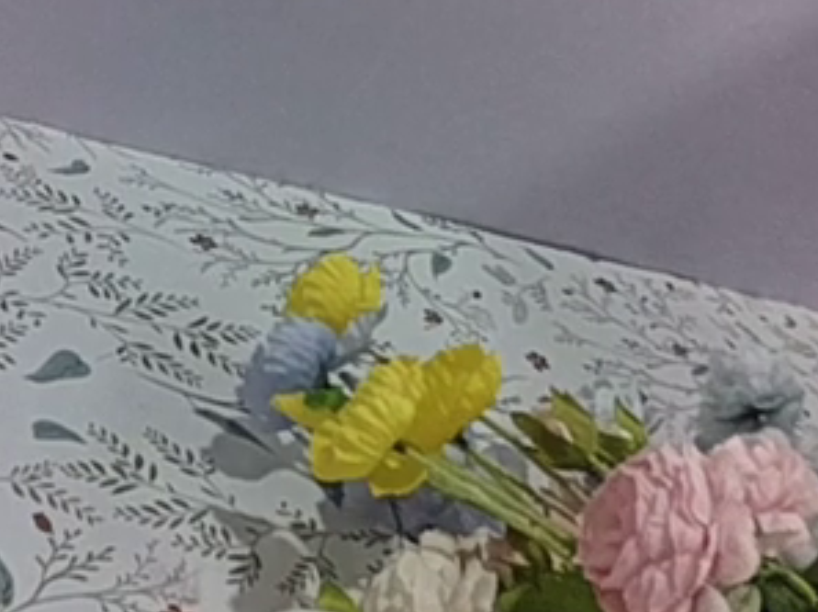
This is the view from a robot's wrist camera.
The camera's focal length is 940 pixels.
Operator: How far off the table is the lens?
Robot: The camera is 0.298m above the table.
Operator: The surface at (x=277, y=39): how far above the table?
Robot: Relative to the table, the height of the surface at (x=277, y=39) is 0.096m.
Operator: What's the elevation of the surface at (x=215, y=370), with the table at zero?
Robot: Measured up from the table, the surface at (x=215, y=370) is at 0.000m.
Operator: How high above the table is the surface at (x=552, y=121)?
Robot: The surface at (x=552, y=121) is 0.096m above the table.
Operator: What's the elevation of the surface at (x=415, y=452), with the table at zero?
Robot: Measured up from the table, the surface at (x=415, y=452) is at 0.085m.
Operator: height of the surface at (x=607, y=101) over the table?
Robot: Relative to the table, the height of the surface at (x=607, y=101) is 0.123m.
